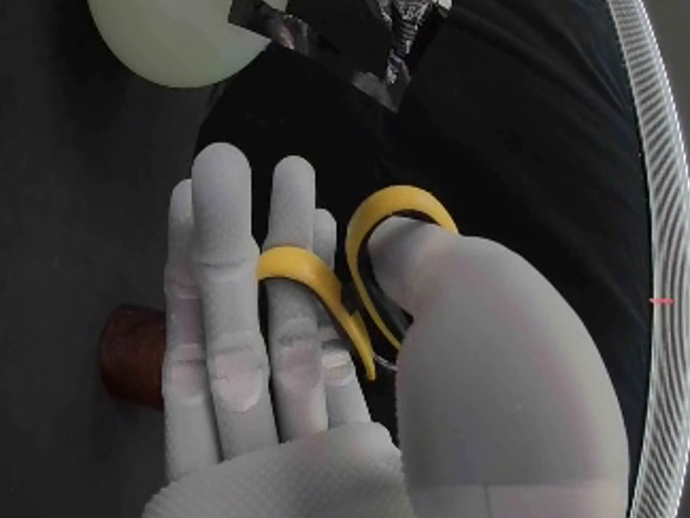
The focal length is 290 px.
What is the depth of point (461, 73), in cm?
86.1
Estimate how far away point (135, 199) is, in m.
0.235
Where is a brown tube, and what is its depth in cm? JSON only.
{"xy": [130, 348], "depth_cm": 20.2}
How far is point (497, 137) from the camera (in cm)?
88.2
